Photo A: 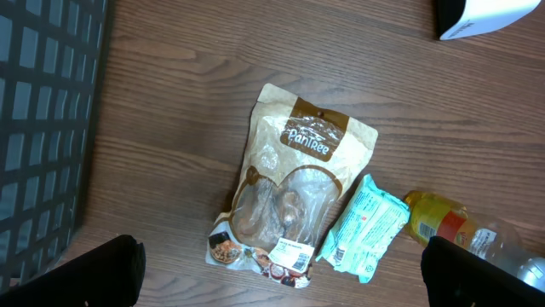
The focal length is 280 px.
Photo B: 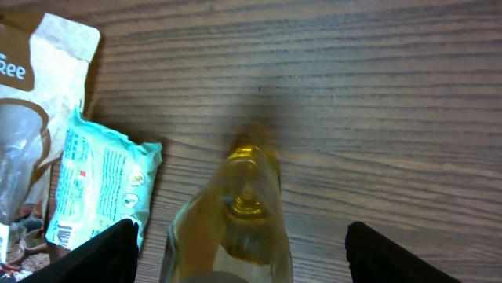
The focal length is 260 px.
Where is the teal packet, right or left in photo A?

right

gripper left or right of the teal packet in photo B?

right

